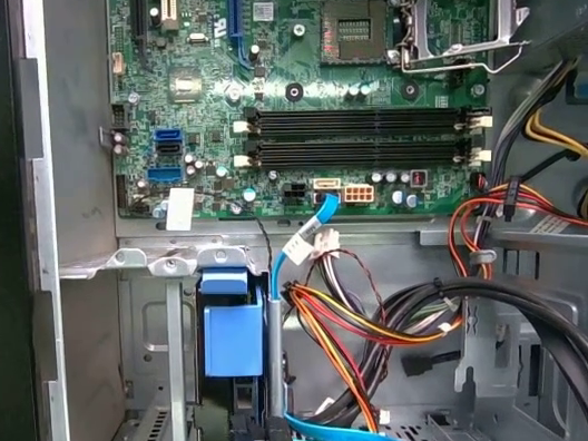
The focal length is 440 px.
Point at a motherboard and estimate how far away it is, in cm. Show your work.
Position in the image: (270, 103)
Edges: (111, 105), (484, 105)
Apparent span = 484 - 111 = 373 px
True span: about 24.4 cm
Distance from the camera = focal length * true span / apparent span = 440 * 24.4 / 373 = 28.8 cm
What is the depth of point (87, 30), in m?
0.255
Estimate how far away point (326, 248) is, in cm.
29.4
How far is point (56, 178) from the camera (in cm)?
21.3
